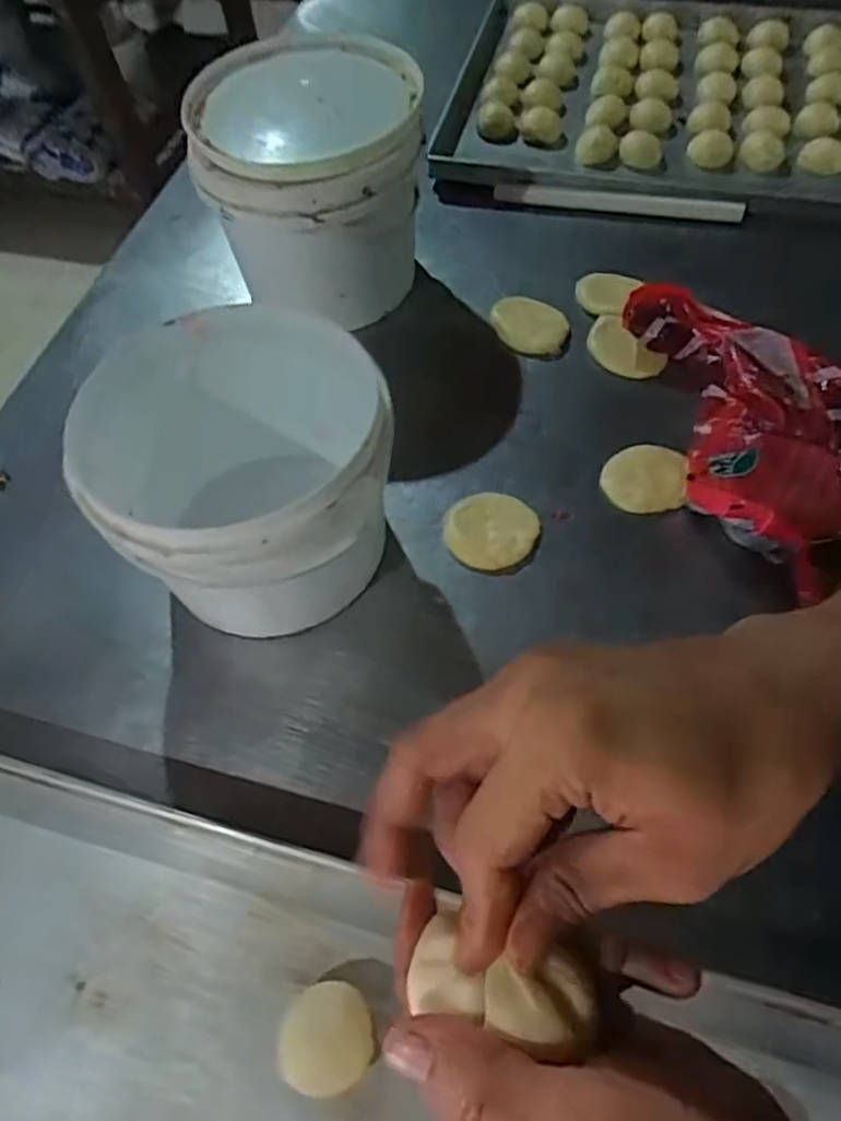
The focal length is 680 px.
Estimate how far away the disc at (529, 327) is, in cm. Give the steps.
Edge pixels: (491, 325), (569, 325)
Physical size ≈ 8.4 cm
Size in the image = 569 - 491 = 78 px
Distance = focal length × physical size / size in the image = 680 × 8.4 / 78 = 73.2 cm
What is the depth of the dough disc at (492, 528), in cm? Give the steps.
Edge pixels: (442, 533), (540, 533)
Physical size ≈ 8.6 cm
Size in the image = 540 - 442 = 98 px
Distance = focal length × physical size / size in the image = 680 × 8.6 / 98 = 59.7 cm
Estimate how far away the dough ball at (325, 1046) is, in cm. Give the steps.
Edge pixels: (327, 980), (326, 1098)
Physical size ≈ 7.0 cm
Size in the image = √((327 - 326)² + (1098 - 980)²) = 118 px
Distance = focal length × physical size / size in the image = 680 × 7.0 / 118 = 40.3 cm
